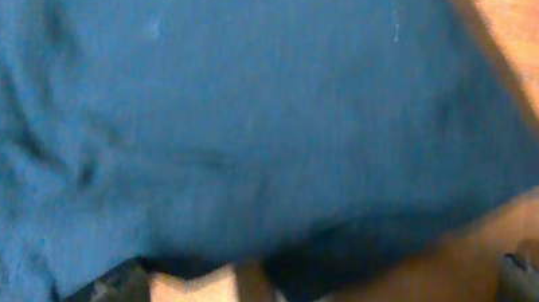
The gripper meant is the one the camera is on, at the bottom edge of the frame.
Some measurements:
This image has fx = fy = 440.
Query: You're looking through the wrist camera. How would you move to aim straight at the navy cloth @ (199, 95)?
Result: Left: 3.7 cm, up: 2.7 cm
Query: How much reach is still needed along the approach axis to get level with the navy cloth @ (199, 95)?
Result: About 5.3 cm
